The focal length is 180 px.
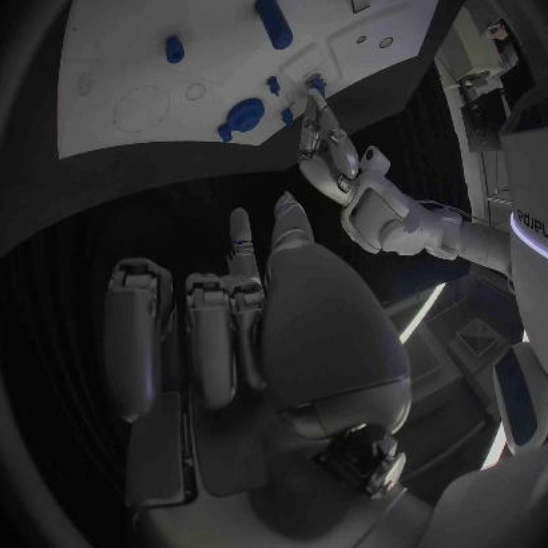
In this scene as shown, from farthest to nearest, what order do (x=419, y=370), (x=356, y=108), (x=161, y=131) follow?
(x=419, y=370)
(x=356, y=108)
(x=161, y=131)

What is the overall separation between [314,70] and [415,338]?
2.63m

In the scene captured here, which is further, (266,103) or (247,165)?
(247,165)

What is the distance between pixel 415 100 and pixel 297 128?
136.2 cm

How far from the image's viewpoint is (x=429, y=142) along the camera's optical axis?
892mm

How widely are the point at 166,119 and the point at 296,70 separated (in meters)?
0.17

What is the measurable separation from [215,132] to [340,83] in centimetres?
23.2

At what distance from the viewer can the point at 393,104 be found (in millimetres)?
409

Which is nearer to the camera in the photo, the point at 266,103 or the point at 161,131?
the point at 161,131

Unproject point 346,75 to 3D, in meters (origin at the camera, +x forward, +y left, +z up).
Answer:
(0.211, -0.121, 0.265)

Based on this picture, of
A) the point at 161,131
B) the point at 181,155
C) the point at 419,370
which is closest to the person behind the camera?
the point at 161,131

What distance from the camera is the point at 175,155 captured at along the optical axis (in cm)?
25.1

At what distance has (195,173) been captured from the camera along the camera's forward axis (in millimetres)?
365

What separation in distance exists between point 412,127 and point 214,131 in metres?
1.54

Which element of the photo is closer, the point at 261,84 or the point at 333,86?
the point at 261,84

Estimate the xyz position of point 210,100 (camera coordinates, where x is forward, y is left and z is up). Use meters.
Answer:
(0.173, 0.081, 0.171)

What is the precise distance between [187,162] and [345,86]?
0.33 metres

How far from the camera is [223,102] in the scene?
0.19m

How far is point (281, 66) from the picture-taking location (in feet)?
0.53

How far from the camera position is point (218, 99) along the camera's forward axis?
7.02 inches

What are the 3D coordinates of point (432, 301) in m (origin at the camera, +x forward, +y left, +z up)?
(1.365, -1.568, -0.250)

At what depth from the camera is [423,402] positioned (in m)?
1.78

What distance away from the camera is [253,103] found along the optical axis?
209 millimetres
